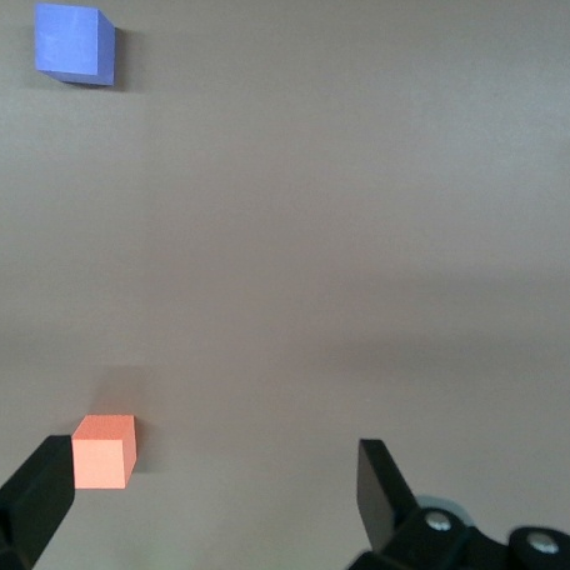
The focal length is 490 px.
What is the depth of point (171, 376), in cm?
59.2
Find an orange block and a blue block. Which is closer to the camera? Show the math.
Orange block: pixel (103, 441), depth ≈ 54.6 cm
Blue block: pixel (75, 38), depth ≈ 45.6 cm
Depths: 45.6 < 54.6
Answer: blue block
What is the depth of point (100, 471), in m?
0.549
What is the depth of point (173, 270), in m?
0.565
